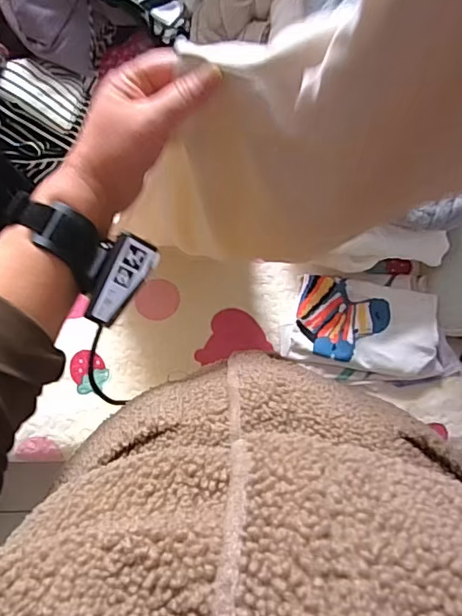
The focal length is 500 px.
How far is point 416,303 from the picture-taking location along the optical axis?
94.9cm

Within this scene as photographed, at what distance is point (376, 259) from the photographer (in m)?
0.931

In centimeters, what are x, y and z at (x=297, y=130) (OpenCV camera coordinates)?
(4.1, -12.0, 38.1)

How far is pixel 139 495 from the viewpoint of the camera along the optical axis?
0.208 metres

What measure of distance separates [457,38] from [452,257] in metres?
0.668

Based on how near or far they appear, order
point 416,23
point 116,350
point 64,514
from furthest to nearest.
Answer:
1. point 116,350
2. point 416,23
3. point 64,514

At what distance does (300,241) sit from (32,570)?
1.604ft

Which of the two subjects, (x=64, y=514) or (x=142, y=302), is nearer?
(x=64, y=514)

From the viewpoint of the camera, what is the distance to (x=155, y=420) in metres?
0.313

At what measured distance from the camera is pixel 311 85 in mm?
355

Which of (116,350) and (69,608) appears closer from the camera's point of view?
(69,608)

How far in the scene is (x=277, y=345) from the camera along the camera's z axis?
93.9 cm

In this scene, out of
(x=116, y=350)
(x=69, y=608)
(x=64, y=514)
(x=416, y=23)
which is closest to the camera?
(x=69, y=608)

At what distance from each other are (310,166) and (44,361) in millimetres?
271

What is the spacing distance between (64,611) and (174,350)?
0.775 metres

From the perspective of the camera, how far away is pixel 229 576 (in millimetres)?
155

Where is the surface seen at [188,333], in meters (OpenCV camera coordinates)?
(-0.089, 0.057, 0.926)

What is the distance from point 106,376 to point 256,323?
29.4 cm

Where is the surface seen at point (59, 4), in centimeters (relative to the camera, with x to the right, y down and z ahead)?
(-29.1, -48.5, 84.6)

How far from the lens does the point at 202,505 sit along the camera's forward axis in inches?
7.78

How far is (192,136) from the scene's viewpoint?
1.375ft

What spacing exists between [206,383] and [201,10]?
2.632 feet

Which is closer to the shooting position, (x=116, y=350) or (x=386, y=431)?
(x=386, y=431)
